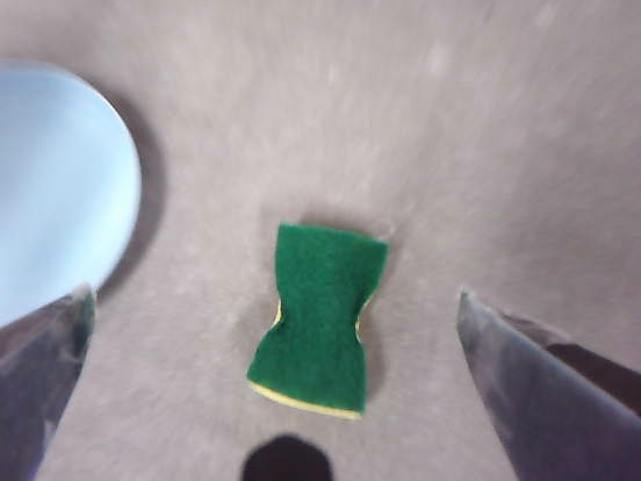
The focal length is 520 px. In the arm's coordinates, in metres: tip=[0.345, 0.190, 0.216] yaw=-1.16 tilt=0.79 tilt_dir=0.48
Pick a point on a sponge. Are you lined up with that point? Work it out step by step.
Sponge: pixel (309, 359)
Spot straight below the gripper: (295, 372)
Error right in the picture: about 0.008 m
Error up in the picture: about 0.006 m
Picture right, in the arm's axes = (cos(yaw), sin(yaw)) = (cos(-1.16), sin(-1.16)) = (0.399, -0.917)
Picture up, in the arm's axes = (-sin(yaw), cos(yaw)) = (0.917, 0.399)
Move = error right * picture right + error up * picture up = 0.008 * (0.399, -0.917) + 0.006 * (0.917, 0.399) = (0.009, -0.005) m
New position = tip + move = (0.345, 0.190) + (0.009, -0.005) = (0.354, 0.185) m
Distance to move = sqrt(0.009^2 + (-0.005)^2) = 0.010 m
Lined up (within 0.02 m)? 0.010 < 0.02, so yes
